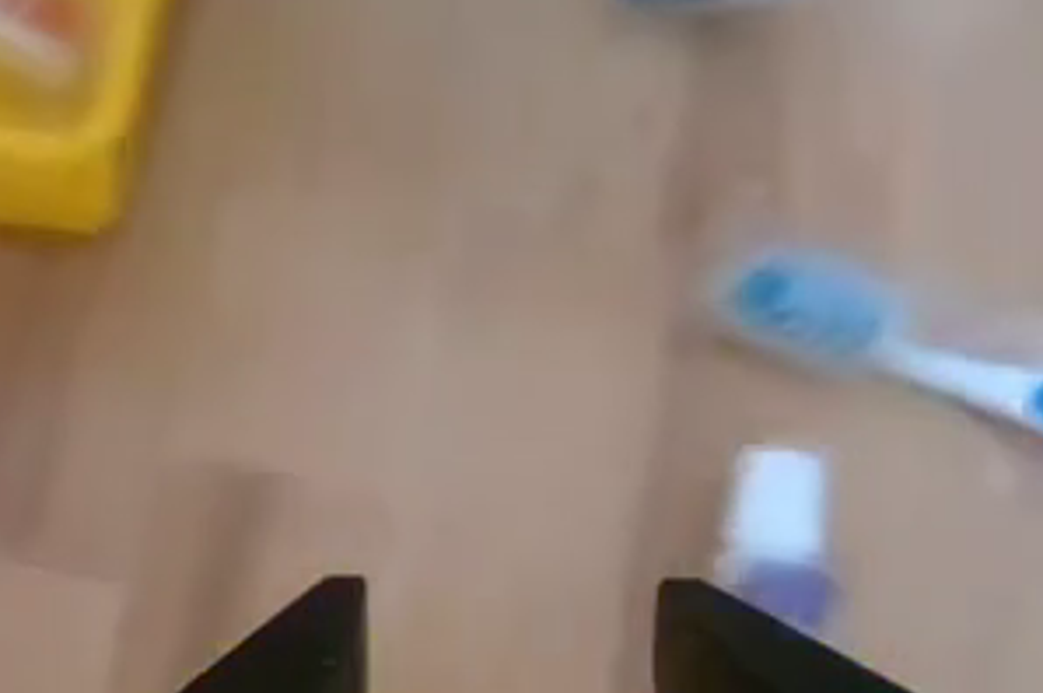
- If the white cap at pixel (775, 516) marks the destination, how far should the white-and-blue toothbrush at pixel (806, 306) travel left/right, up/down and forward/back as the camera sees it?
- Left 13 millimeters, down 40 millimeters and back 22 millimeters.
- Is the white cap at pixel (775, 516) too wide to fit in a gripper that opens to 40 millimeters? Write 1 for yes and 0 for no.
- 0
